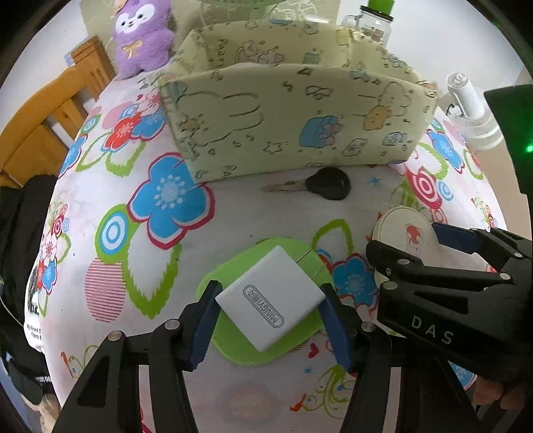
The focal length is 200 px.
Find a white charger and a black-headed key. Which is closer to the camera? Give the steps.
White charger: at (274, 295), depth ≈ 9.8 cm
Black-headed key: at (330, 182), depth ≈ 16.0 cm
Comparison: 9.8 < 16.0
Answer: white charger
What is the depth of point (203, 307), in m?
0.088
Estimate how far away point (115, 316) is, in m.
0.121
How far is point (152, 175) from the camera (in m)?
0.165
